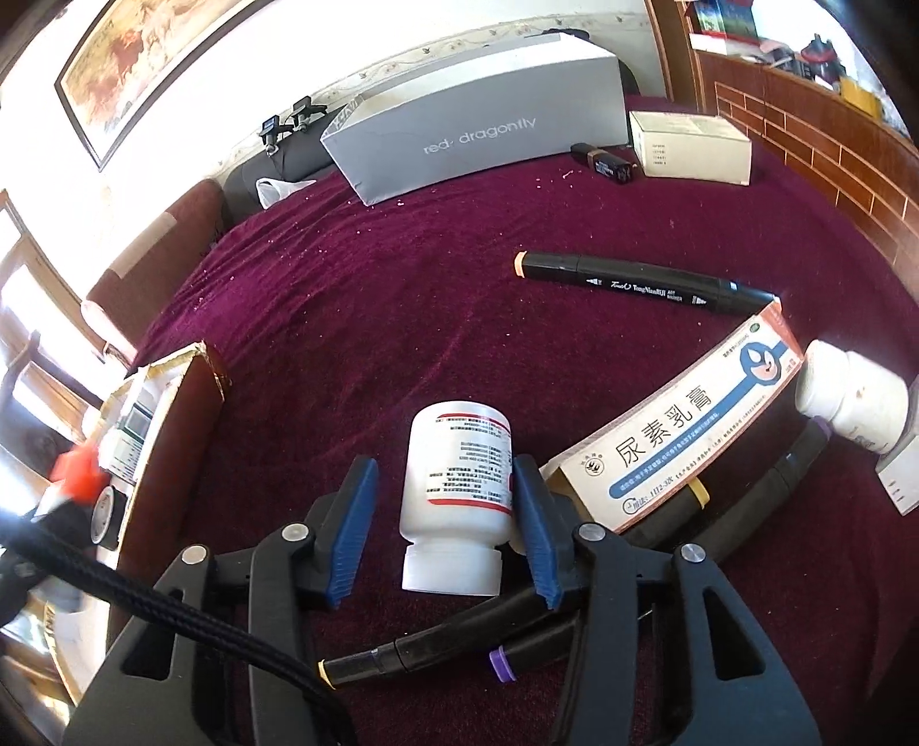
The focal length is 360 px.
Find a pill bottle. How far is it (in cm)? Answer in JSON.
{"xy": [457, 494], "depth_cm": 9.5}
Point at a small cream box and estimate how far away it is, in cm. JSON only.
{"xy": [690, 147], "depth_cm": 17.6}
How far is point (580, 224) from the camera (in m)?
0.20
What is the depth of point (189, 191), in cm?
125.1
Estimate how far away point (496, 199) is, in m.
0.26
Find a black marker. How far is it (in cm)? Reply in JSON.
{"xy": [644, 284], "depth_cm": 14.4}
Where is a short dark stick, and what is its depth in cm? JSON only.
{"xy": [603, 164], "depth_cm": 22.1}
